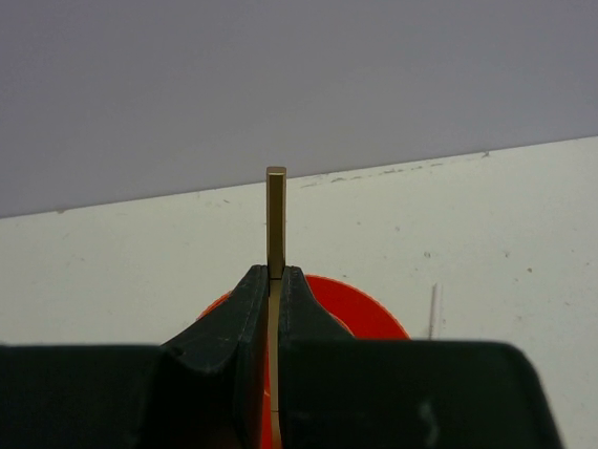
Relative to the camera, the round orange plastic tub at (366, 308) sits at a depth of 27.8cm.
From the camera's viewpoint, the closer of point (406, 155) and the thin tan stick at (275, 211) is the thin tan stick at (275, 211).
Point (163, 206) has a depth from the camera of 47.2cm.
Point (281, 139) and the round orange plastic tub at (366, 308) are 26.8cm apart.
Point (281, 139) sits deeper in the scene than point (0, 302), by 12.0cm.
In the real scene, point (406, 155) and the thin tan stick at (275, 211) are separated by 45.9cm, point to point.
Measured in 3D, the distance from point (0, 302) to point (16, 166) is 13.9cm.
